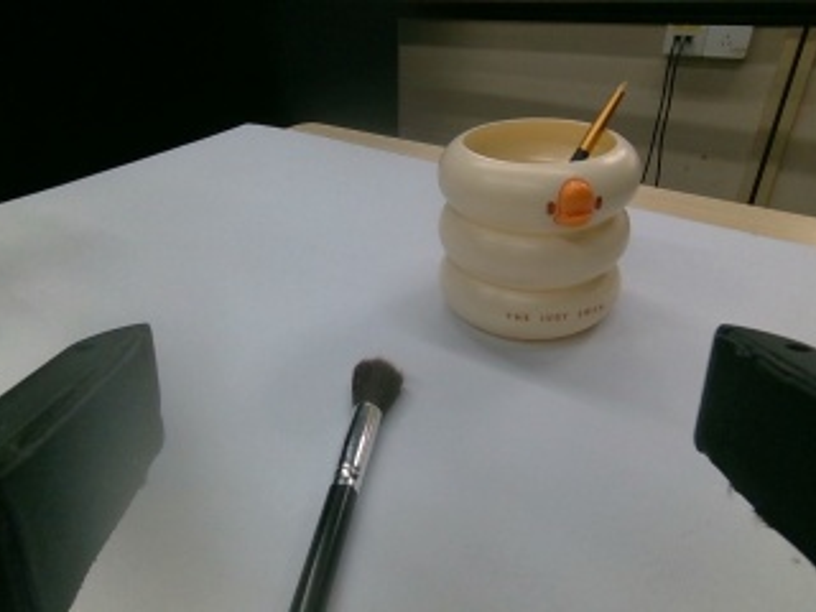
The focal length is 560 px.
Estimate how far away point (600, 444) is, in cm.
24.5
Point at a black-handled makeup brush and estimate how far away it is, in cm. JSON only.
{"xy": [345, 488], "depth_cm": 22.4}
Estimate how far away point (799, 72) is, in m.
1.21
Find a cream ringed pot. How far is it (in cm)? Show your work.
Location: (536, 228)
Opposite edges: (439, 228), (628, 228)
Size in the image = 628 - 439 = 189 px
Real size ~ 9.7 cm
Depth = focal length * real size / size in the image = 560 * 9.7 / 189 = 28.7 cm
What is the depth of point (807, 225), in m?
0.44
